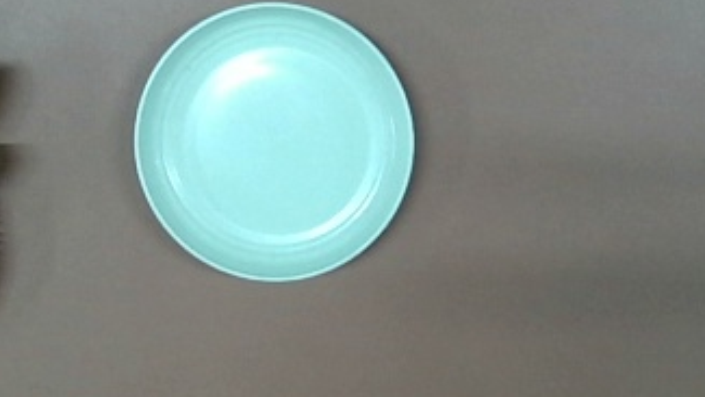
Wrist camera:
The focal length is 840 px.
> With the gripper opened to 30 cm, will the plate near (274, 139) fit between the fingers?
Yes.
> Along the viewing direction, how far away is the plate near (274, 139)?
24.3 in.
